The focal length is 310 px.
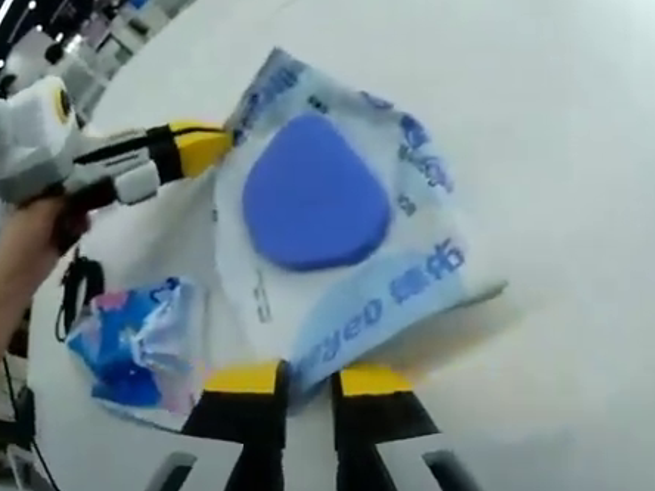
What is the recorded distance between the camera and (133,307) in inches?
7.30

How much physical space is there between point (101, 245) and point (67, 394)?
0.194 metres

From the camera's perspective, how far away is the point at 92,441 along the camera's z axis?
0.195 metres

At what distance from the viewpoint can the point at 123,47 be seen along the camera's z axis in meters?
2.342

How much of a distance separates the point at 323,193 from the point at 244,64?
234 millimetres

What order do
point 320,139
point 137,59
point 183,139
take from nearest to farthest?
point 320,139 → point 183,139 → point 137,59

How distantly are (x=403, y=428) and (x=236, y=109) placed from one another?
22.5cm

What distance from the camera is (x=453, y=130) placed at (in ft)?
0.487

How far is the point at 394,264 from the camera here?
0.380ft

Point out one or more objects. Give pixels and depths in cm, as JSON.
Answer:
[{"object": "smaller blue-printed packet", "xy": [140, 342], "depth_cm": 13.8}]

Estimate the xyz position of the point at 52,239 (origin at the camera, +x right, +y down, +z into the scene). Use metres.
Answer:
(-0.190, 0.000, 0.155)

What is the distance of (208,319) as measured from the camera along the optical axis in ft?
0.587

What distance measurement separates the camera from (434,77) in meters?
0.167

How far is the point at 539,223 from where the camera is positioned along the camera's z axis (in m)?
0.114

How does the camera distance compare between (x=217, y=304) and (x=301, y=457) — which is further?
(x=217, y=304)

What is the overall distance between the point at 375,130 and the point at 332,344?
0.112 m

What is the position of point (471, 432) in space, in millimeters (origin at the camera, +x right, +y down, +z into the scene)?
(58, 74, 98)
